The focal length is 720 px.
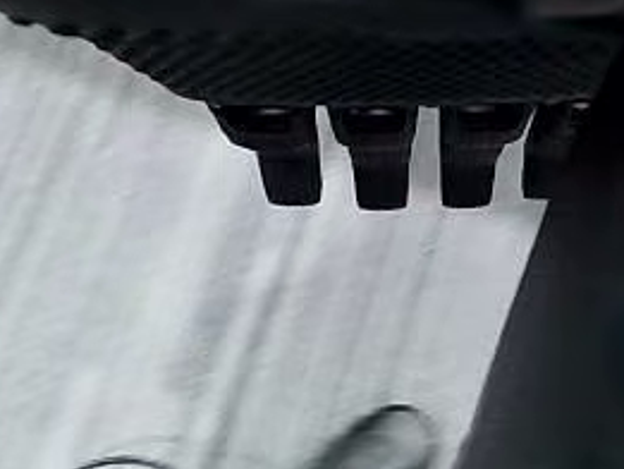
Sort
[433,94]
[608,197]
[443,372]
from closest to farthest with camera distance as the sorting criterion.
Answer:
1. [608,197]
2. [433,94]
3. [443,372]

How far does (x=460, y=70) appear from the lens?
7.1 cm

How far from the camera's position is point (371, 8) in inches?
2.28

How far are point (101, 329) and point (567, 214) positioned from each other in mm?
614

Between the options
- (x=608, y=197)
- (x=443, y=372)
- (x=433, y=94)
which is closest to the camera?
(x=608, y=197)

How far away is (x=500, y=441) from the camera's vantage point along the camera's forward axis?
0.065 metres

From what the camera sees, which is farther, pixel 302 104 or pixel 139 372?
pixel 139 372

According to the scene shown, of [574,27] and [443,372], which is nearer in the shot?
[574,27]

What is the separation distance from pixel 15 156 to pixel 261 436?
1.080ft

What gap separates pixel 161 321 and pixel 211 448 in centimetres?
11.5

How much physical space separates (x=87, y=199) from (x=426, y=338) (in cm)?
31.9

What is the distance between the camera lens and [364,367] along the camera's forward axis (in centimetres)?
60.4

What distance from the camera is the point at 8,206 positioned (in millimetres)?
673

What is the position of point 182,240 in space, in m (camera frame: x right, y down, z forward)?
(-0.109, 0.007, 0.650)

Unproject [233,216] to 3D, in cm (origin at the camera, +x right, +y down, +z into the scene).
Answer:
(-6.6, -1.4, 65.2)

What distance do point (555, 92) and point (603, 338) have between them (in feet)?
0.103

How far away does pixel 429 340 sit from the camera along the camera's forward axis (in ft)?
1.987

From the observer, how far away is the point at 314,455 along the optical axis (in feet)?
1.927

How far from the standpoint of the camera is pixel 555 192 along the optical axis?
60 mm

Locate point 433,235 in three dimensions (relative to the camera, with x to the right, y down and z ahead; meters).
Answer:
(0.109, 0.002, 0.632)

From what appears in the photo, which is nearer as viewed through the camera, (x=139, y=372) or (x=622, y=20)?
(x=622, y=20)

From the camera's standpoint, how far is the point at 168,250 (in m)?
0.649
